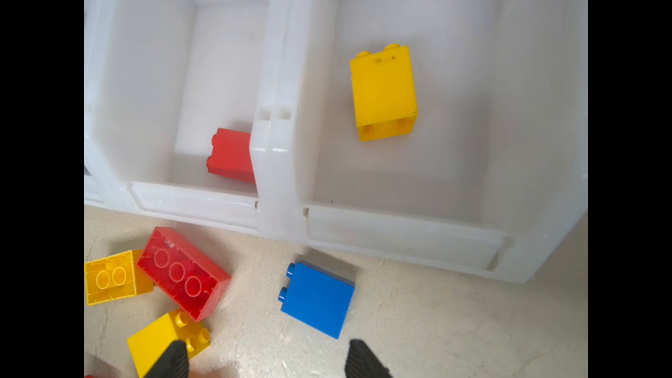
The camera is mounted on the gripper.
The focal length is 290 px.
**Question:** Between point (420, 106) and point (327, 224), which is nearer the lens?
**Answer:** Point (327, 224).

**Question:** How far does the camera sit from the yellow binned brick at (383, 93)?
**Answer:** Around 175 mm.

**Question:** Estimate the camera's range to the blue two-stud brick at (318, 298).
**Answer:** Around 185 mm.

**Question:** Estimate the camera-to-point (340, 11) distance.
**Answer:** Around 216 mm.

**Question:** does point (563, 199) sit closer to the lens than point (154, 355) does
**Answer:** Yep.

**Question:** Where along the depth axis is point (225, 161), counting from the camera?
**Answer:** Around 197 mm.

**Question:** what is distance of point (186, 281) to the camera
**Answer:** Around 186 mm.

